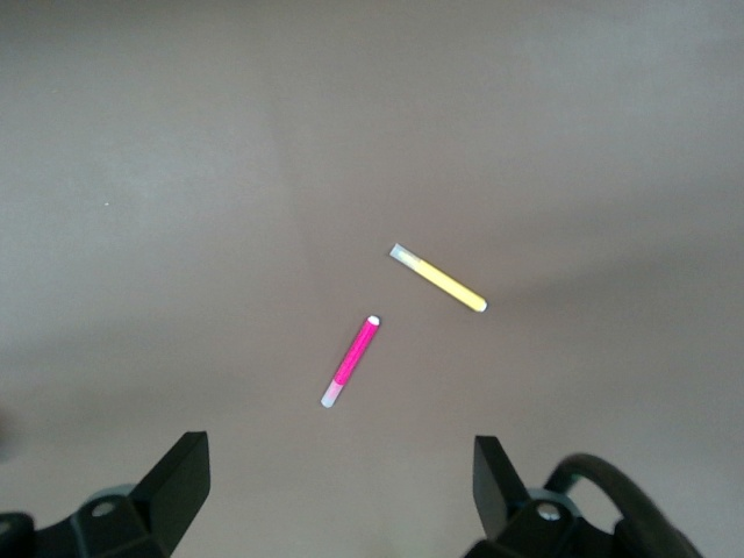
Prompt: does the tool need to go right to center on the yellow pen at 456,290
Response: yes

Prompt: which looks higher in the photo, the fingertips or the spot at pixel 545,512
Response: The fingertips.

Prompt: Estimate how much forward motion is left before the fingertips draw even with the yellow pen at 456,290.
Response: Approximately 373 mm.

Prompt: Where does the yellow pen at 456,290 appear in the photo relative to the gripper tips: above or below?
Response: Above.

